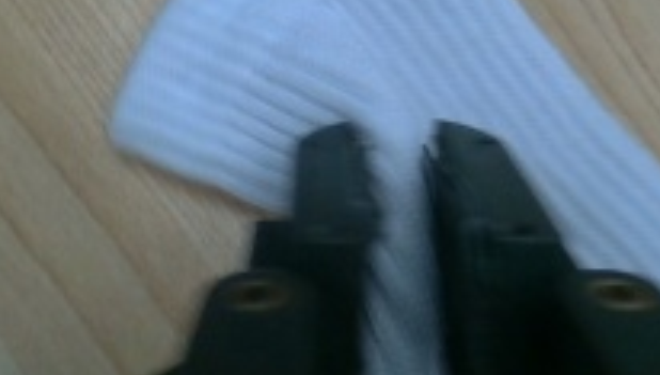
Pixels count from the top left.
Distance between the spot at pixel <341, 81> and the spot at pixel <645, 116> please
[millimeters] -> 57 mm
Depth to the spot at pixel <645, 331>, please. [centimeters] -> That's 6.4 cm.
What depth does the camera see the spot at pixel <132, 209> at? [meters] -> Roughly 0.114 m.
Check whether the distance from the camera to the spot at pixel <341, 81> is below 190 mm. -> Yes
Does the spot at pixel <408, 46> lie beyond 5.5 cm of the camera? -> Yes
